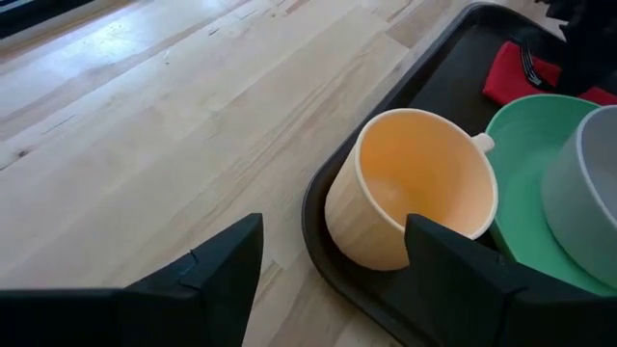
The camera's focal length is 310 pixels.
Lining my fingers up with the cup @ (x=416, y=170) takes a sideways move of 2.7in to the right.
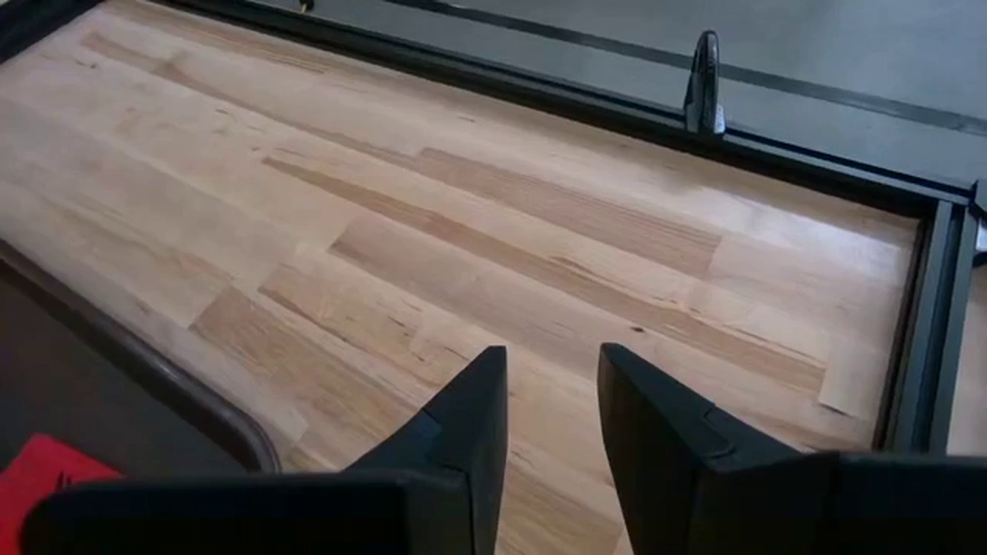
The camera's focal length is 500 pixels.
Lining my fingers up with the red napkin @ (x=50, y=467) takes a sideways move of 10.0in to the left.
